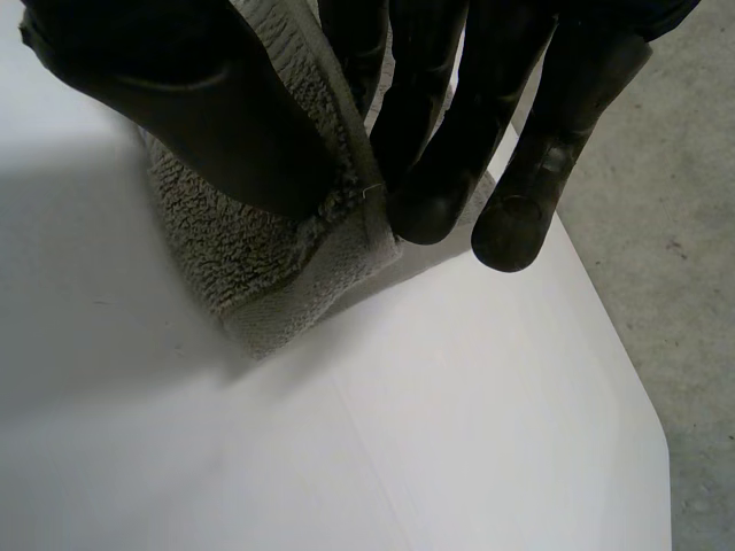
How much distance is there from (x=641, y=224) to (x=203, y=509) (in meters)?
0.618

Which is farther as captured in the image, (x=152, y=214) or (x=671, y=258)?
(x=671, y=258)

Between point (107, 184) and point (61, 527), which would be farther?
point (107, 184)

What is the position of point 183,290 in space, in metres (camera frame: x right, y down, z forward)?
(-0.056, 0.006, 0.140)

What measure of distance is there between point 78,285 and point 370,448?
11.6cm

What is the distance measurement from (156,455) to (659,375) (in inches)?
26.26

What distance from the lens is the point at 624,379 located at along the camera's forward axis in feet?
1.775

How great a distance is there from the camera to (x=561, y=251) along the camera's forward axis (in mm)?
552

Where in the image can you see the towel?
(265, 276)

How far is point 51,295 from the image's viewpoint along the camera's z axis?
0.113m

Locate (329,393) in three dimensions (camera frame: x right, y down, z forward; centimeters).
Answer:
(-1.3, 4.6, 17.2)

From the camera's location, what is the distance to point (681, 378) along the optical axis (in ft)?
1.924

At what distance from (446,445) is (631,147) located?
518mm

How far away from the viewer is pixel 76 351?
0.368 ft

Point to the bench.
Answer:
(402, 436)

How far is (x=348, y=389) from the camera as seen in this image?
18.0cm

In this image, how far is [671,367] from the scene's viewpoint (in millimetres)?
591

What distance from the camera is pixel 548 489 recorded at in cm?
27.6

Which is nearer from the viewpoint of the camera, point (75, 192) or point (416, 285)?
point (75, 192)
